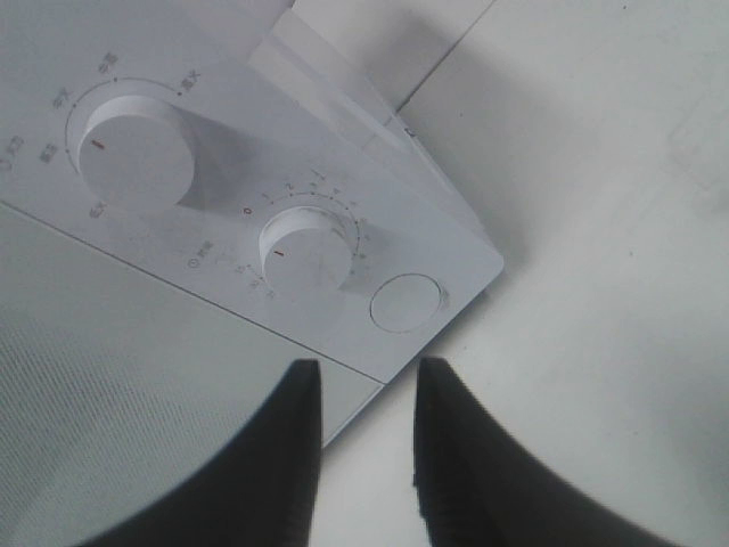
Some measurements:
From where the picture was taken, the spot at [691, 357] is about 0.20 m away.
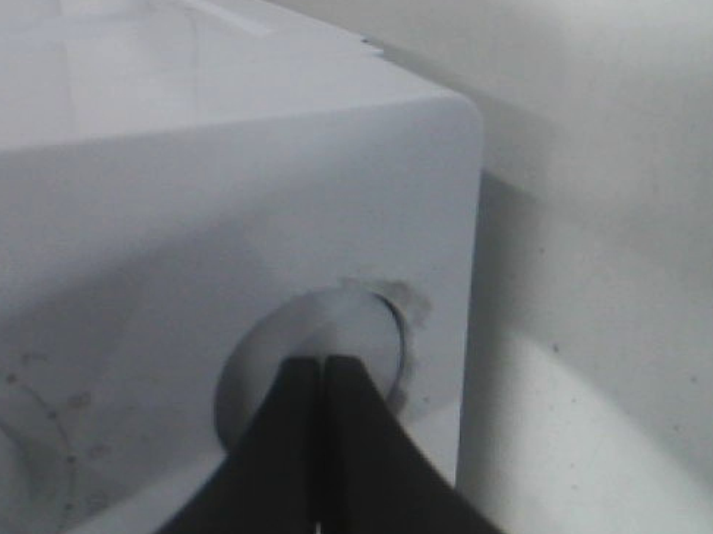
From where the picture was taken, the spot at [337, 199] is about 0.11 m away.
